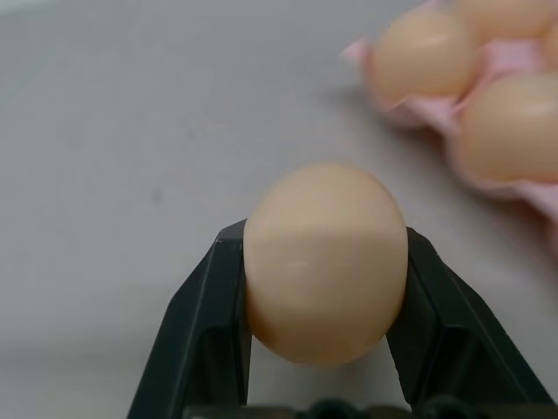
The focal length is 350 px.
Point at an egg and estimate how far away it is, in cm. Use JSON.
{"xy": [326, 236], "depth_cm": 6.7}
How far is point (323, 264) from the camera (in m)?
0.066
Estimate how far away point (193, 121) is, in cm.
14.8
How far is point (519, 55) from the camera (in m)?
0.126
